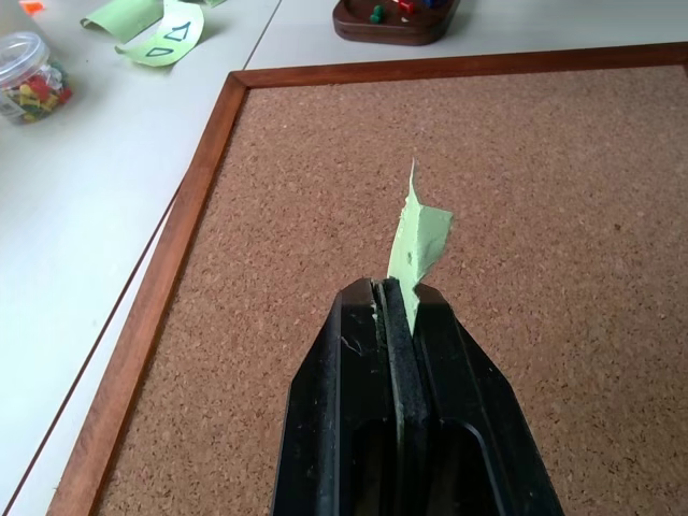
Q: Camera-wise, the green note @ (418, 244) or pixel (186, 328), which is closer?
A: The green note @ (418, 244).
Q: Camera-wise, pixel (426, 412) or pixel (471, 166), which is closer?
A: Pixel (426, 412).
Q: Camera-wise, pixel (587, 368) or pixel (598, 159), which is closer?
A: Pixel (587, 368).
